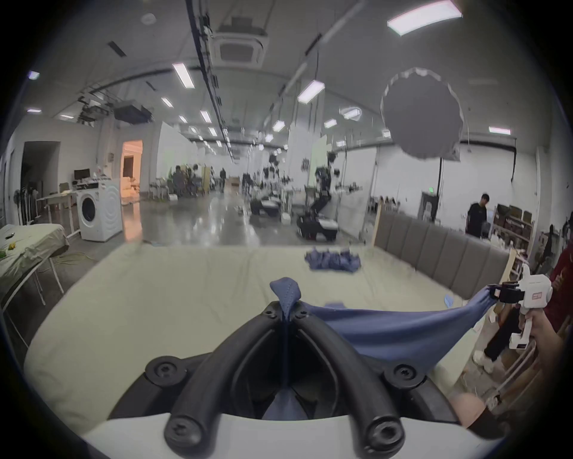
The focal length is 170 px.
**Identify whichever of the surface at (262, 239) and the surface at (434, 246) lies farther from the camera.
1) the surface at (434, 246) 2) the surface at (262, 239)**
2

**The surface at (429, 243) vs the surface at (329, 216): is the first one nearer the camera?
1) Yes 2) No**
1

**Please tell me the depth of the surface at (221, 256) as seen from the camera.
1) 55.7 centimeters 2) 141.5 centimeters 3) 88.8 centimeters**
3

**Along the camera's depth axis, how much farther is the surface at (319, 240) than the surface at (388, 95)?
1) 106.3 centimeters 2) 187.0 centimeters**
2

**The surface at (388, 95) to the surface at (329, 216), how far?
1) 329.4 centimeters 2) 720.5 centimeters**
1

